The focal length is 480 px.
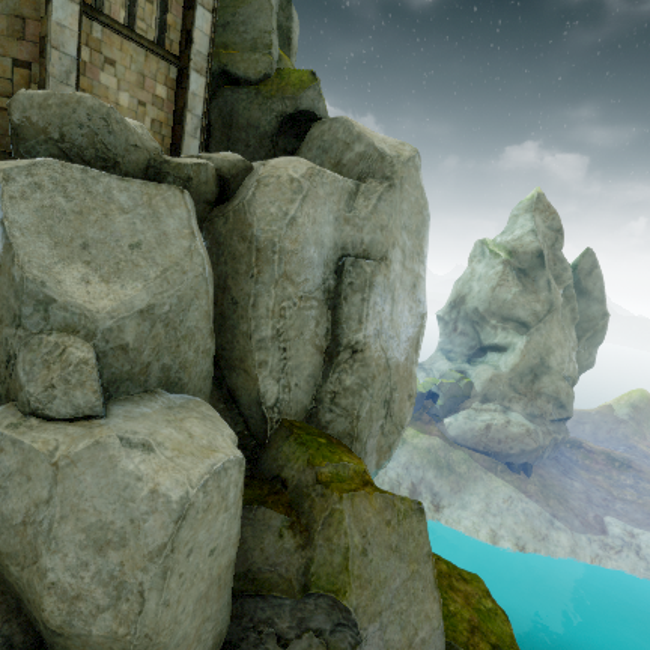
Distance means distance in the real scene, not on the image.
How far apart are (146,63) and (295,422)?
10.6 metres

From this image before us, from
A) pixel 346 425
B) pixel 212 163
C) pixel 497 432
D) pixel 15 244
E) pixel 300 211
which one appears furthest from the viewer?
pixel 497 432

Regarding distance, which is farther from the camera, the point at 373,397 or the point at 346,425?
the point at 373,397

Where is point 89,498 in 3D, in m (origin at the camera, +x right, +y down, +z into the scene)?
(-3.58, 2.64, 6.80)

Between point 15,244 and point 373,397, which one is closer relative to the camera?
point 15,244

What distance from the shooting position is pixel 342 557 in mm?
9934

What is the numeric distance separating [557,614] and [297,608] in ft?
117

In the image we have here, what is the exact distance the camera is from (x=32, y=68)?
35.7ft

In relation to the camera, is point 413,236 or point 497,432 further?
point 497,432

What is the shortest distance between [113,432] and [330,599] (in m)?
5.76

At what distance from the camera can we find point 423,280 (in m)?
16.9

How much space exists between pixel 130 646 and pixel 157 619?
1.66 ft

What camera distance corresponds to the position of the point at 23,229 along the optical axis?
822cm

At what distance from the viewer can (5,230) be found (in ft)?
26.4

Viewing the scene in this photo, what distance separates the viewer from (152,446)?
7382mm

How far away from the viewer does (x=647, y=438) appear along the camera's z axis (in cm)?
6764

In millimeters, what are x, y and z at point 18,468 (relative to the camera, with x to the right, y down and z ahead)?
(-4828, 2267, 7007)

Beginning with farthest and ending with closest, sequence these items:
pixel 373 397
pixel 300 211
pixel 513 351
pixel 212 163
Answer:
pixel 513 351, pixel 373 397, pixel 212 163, pixel 300 211

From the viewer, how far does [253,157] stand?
17.6 m

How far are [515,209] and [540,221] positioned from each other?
327 centimetres

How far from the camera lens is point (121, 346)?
340 inches

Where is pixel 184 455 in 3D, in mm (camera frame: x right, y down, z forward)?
(-2358, 2183, 7670)

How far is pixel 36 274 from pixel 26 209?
129cm
